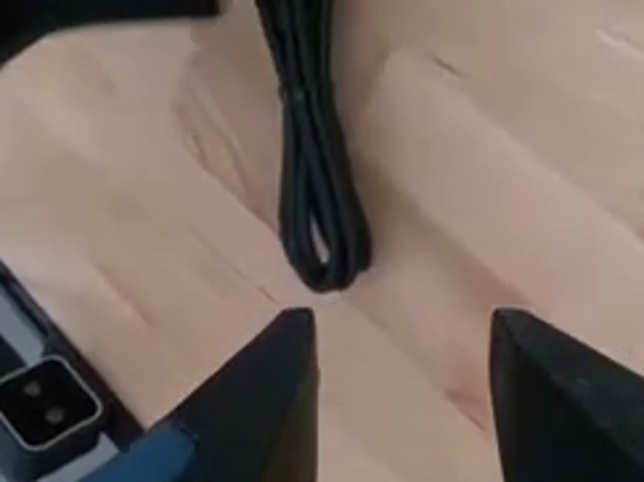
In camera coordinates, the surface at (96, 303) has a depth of 16.7 inches.
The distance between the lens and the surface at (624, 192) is 9.5 inches.
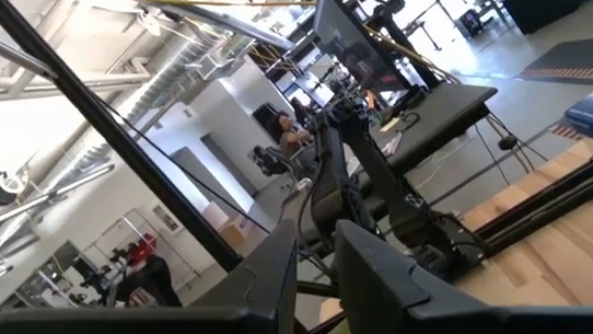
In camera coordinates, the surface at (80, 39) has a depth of 127.0 inches.
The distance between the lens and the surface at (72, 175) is 200.0 inches.
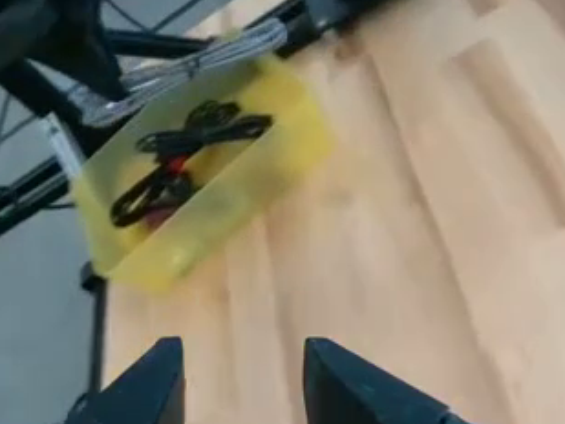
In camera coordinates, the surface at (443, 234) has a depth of 18.0 inches.
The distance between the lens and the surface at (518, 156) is 18.3 inches.
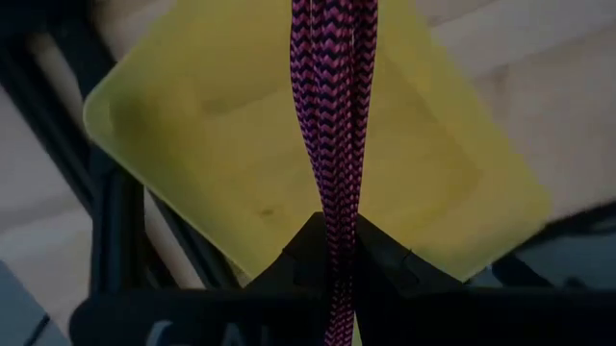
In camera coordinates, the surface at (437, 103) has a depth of 10.0 inches.
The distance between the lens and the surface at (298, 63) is 2.8 inches.
